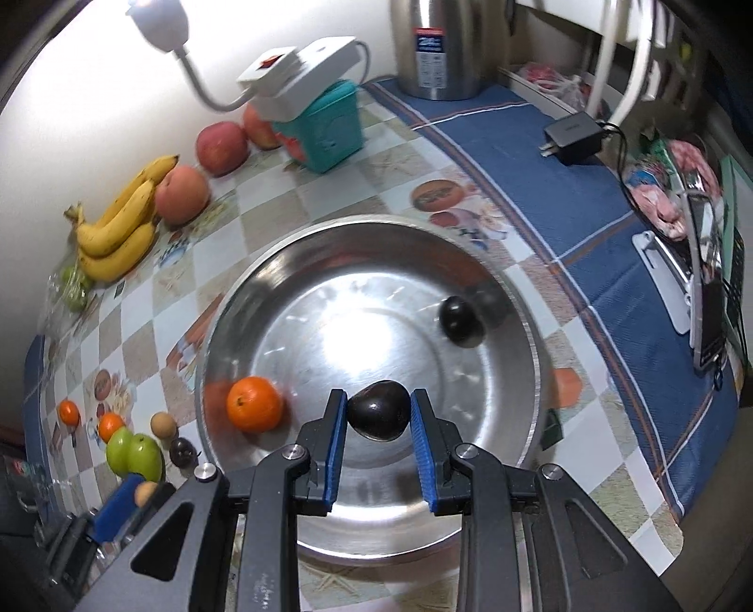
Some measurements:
As seen in the photo, which lies farther from the camera: the orange tangerine seen at (254, 404) or the dark purple plum-like fruit seen at (379, 417)?
[A] the dark purple plum-like fruit
[B] the orange tangerine
B

In this image, is the dark purple plum-like fruit seen at (379, 417) narrower than 1.5 cm?
[A] Yes
[B] No
B

